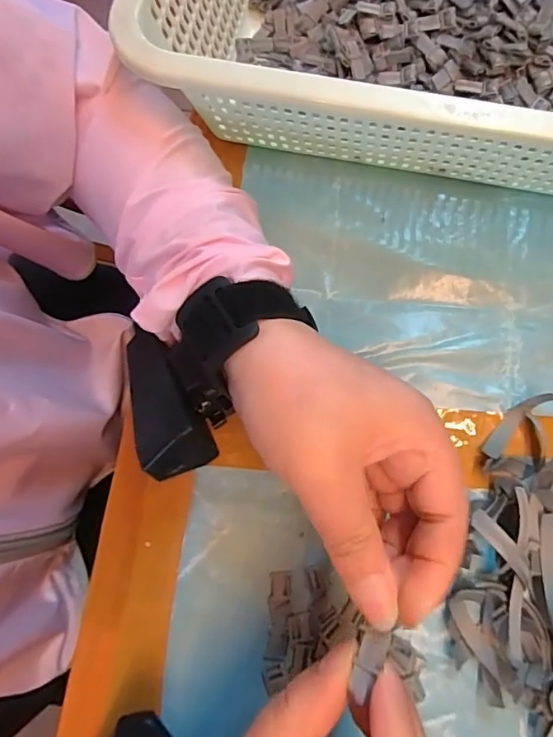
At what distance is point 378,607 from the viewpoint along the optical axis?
0.615 feet

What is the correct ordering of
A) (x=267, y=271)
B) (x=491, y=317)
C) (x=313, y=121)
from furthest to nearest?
(x=491, y=317), (x=313, y=121), (x=267, y=271)

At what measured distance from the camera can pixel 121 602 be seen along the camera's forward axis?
0.957ft

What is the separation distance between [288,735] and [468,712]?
4.90 inches

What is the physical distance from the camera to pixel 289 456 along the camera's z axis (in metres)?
0.187

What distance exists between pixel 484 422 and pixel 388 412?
0.118 meters

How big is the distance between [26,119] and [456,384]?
26.3cm

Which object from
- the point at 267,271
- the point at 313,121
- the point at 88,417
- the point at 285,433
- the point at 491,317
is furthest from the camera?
the point at 88,417

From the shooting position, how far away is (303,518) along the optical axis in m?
0.283

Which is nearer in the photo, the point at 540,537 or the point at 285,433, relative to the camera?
the point at 285,433

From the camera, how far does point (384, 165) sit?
0.947 feet

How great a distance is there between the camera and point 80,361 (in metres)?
0.357

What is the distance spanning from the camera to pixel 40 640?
1.147 ft

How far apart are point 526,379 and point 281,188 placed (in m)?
0.194

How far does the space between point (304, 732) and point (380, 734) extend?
0.029 m

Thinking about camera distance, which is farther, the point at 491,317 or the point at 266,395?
the point at 491,317

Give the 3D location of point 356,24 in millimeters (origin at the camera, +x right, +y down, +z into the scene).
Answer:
(53, -228, 282)

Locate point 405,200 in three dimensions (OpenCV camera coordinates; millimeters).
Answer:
(88, -115, 305)

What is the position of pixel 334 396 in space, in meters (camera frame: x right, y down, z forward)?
(0.023, 0.008, 0.188)

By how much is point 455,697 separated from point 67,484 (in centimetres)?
25.4

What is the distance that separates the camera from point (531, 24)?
10.15 inches

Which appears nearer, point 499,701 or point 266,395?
point 266,395

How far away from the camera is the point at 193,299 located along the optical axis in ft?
0.706
